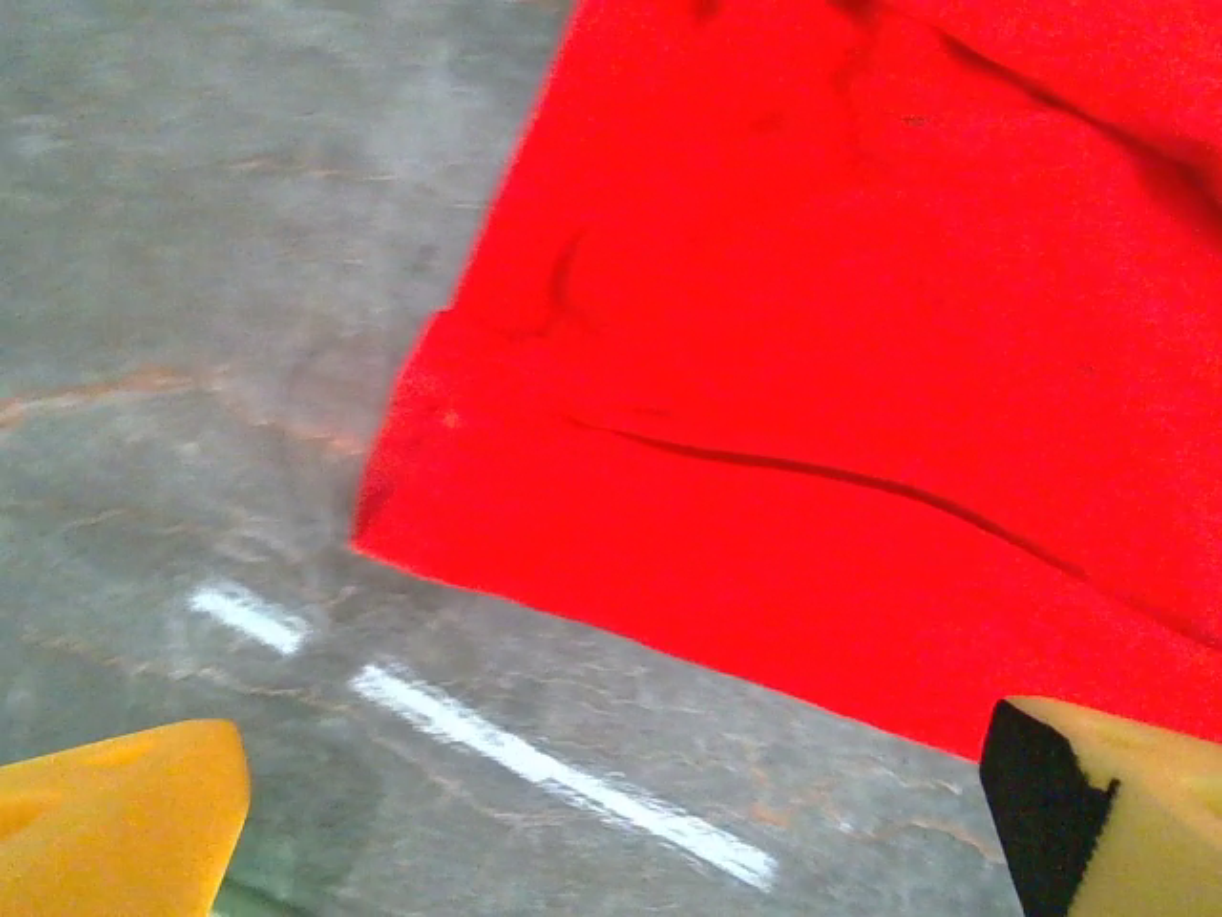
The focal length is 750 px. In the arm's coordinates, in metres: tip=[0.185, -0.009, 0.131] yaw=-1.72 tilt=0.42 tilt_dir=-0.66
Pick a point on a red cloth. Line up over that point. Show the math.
Red cloth: pixel (812, 386)
Spot straight below the gripper: (522, 549)
Gap right in the picture ~ 0.084 m
Gap up in the picture ~ 0.044 m
Picture right, in the arm's axes = (cos(yaw), sin(yaw)) = (cos(-1.72), sin(-1.72)) = (-0.149, -0.989)
Picture up, in the arm's axes = (-sin(yaw), cos(yaw)) = (0.989, -0.149)
Move = gap right * picture right + gap up * picture up = 0.084 * (-0.149, -0.989) + 0.044 * (0.989, -0.149) = (0.031, -0.090) m
Target = tip + move = (0.185, -0.009) + (0.031, -0.090) = (0.216, -0.099) m
Distance to move = sqrt(0.031**2 + (-0.090)**2) = 0.095 m
Lined up already (within 0.02 m)? 0.095 >= 0.02, so no
